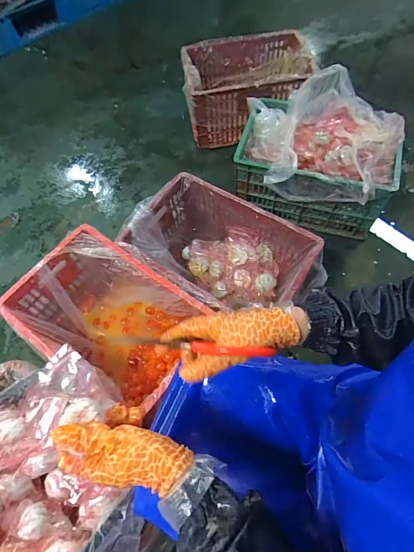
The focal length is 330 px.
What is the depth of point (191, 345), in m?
0.393
